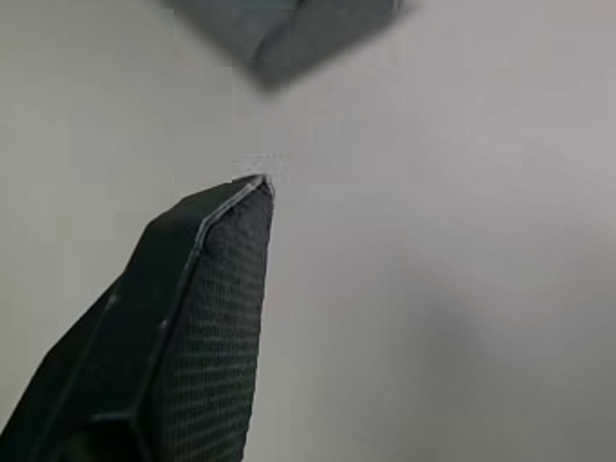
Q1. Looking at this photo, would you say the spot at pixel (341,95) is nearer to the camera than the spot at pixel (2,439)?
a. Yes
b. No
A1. b.

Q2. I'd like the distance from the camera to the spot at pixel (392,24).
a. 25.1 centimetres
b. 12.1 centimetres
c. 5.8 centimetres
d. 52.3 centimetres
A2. a.

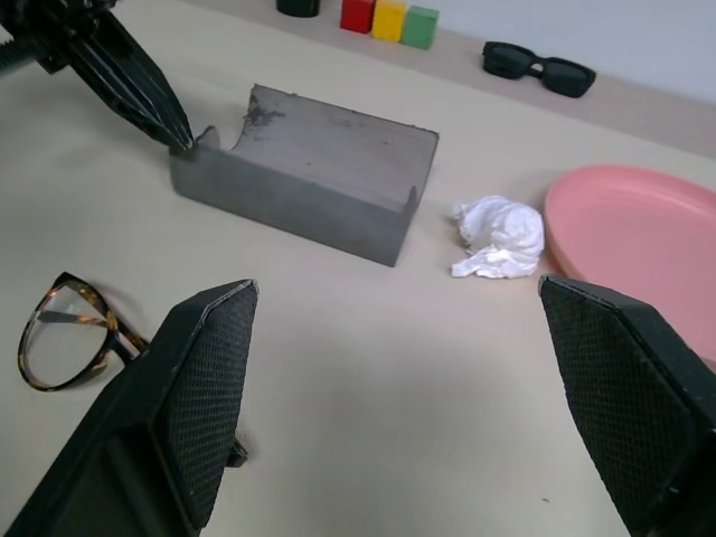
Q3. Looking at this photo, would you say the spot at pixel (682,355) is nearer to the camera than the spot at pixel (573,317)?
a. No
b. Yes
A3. b.

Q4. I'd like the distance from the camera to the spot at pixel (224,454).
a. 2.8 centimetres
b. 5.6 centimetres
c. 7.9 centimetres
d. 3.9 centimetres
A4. c.

